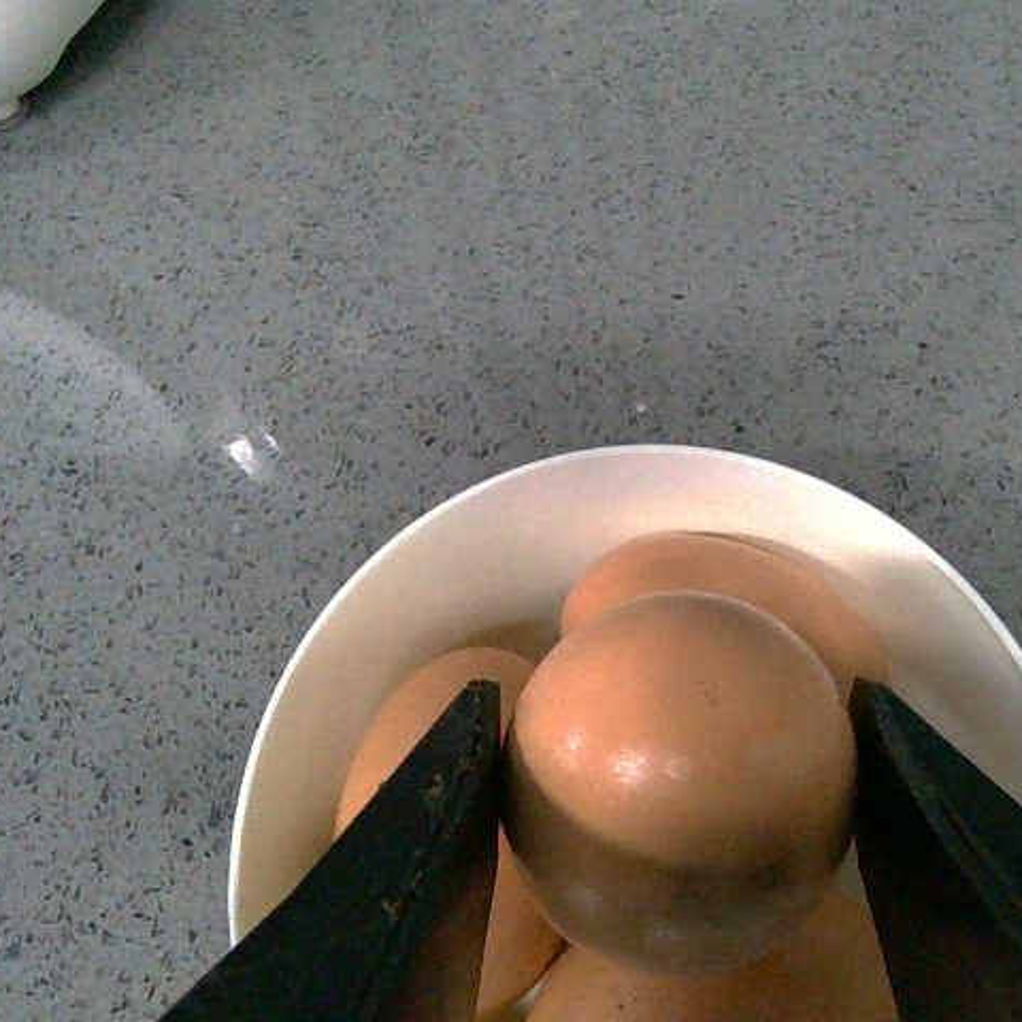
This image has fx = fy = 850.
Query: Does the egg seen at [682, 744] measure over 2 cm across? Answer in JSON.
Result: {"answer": true}
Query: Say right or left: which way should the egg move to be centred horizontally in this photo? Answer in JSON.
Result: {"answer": "left"}
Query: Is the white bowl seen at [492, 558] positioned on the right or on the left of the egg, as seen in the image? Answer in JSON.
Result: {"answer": "left"}
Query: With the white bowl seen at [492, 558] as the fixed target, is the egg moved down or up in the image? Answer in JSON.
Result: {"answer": "up"}
